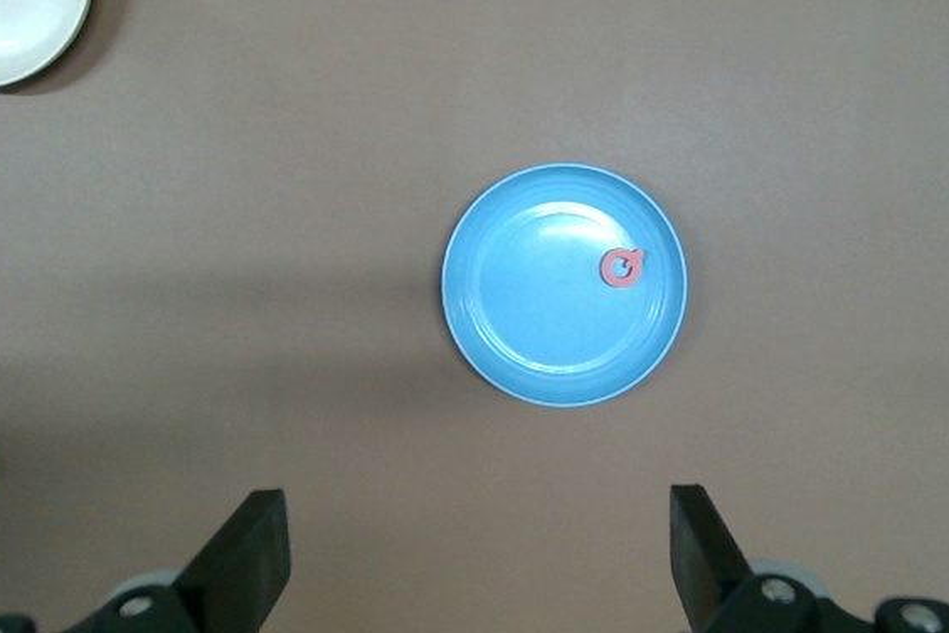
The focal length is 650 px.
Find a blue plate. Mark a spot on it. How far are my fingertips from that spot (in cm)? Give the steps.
Where the fingertips would meet: at (480, 495), depth ≈ 16.4 cm
Blue plate: at (562, 273), depth ≈ 54.2 cm
Forward = object depth − fingertip depth = 54.2 − 16.4 = 37.8 cm
Right of the fingertips ≈ 4.3 cm
Down from the fingertips ≈ -4.7 cm
Total distance = √(forward² + right² + down²) = √(37.8² + 4.3² + (-4.7)²) = 38.3 cm
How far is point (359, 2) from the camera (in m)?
0.534
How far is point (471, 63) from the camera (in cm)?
53.7
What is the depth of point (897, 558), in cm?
56.1
